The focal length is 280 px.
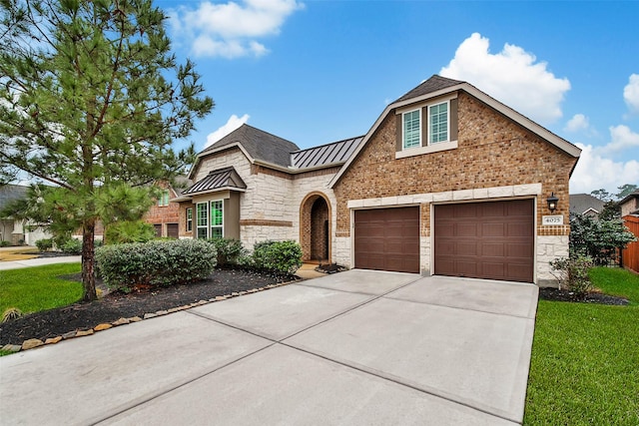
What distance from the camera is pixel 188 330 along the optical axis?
15.2 ft

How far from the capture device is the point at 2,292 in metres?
7.73

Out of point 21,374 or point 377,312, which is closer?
point 21,374

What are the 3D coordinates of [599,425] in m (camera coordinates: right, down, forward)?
(2.37, 1.80, 2.37)

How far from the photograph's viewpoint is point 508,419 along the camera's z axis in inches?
95.0

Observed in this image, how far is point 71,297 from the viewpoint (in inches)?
278

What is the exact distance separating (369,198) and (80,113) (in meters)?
8.55

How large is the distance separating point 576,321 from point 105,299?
961 centimetres

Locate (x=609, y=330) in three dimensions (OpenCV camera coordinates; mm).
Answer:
(4691, 1905, 4527)

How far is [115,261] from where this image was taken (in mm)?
6789

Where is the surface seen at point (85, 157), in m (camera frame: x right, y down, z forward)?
(-4.43, -1.06, 5.30)

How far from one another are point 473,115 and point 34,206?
10857 mm

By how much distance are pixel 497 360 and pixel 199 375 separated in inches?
141

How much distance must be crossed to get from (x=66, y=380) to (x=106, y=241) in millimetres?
6880

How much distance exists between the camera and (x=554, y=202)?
24.2ft

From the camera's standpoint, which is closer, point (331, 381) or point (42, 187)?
point (331, 381)

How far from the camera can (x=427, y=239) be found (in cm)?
943

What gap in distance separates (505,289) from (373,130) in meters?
6.65

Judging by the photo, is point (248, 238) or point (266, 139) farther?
point (266, 139)

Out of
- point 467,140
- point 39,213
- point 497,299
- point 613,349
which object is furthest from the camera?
point 467,140

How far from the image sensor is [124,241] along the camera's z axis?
899 cm

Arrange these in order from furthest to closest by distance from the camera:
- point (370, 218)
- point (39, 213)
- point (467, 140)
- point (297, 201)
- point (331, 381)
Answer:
point (297, 201)
point (370, 218)
point (467, 140)
point (39, 213)
point (331, 381)

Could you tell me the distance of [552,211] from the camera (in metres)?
7.52
